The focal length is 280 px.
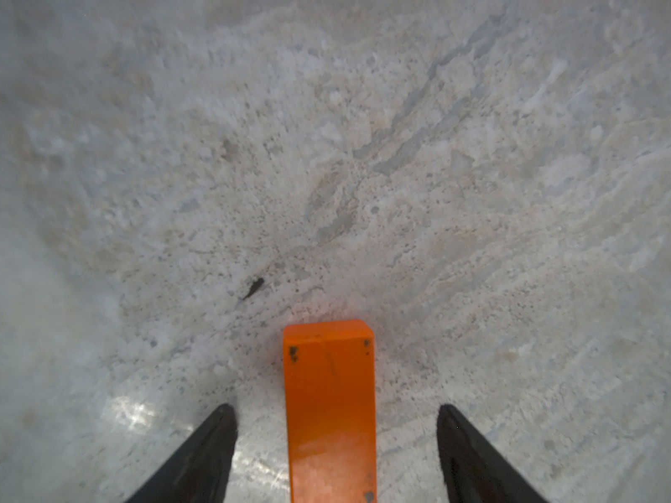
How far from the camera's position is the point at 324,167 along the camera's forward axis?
0.096 m

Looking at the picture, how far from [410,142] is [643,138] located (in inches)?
4.11

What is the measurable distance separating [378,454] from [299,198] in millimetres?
96

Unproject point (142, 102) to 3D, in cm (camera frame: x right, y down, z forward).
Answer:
(-5.8, -4.2, 8.6)

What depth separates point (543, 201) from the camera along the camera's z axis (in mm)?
112

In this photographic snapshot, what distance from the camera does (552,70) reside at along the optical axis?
0.353ft

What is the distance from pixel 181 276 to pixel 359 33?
0.095m

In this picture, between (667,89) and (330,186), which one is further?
(667,89)

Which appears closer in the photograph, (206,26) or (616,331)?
(206,26)

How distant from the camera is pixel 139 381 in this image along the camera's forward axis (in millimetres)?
92

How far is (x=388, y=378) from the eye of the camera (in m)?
0.107

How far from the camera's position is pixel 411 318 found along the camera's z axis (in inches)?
4.19

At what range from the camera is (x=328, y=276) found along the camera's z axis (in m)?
0.099

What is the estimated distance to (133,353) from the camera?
0.091 meters

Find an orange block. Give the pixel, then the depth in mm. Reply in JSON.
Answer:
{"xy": [329, 410], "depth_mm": 88}

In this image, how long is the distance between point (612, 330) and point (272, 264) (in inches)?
5.90

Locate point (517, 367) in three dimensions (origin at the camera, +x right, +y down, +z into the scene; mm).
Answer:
(76, 46, 116)

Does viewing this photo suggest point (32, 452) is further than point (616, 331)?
No
